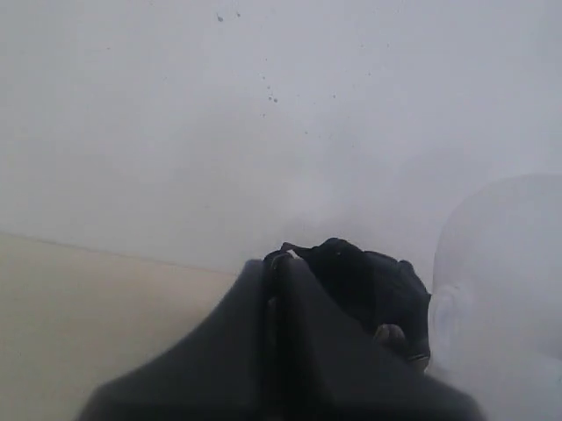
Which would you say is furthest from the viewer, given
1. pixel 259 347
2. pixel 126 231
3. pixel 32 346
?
pixel 126 231

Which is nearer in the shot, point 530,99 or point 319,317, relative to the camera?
point 319,317

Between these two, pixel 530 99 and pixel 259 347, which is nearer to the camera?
pixel 259 347

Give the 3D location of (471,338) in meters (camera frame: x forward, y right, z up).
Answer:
(0.328, 0.144, -0.111)

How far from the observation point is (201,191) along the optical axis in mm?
702

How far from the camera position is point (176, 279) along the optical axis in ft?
2.339

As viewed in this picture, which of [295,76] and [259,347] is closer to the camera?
[259,347]

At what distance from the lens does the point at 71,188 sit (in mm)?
677

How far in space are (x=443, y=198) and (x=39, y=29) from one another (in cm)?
67.1

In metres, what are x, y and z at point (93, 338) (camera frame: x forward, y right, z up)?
(0.549, -0.235, -0.185)

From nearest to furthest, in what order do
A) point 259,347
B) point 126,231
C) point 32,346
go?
point 259,347 < point 32,346 < point 126,231

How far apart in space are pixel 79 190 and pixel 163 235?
147 millimetres

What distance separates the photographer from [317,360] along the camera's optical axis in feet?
0.220

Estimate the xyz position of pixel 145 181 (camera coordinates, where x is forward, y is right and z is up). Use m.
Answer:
(0.685, -0.214, 0.016)

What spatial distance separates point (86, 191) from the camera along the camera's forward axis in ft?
2.237

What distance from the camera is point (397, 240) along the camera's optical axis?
77.4 cm

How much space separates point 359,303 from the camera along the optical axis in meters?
0.601

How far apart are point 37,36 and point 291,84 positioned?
359 millimetres

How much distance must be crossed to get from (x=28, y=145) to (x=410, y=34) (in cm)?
59.0

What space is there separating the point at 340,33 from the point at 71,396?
0.575 meters

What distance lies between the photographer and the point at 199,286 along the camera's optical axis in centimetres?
71.0

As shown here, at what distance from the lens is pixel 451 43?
25.78 inches

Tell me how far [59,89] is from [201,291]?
0.370m
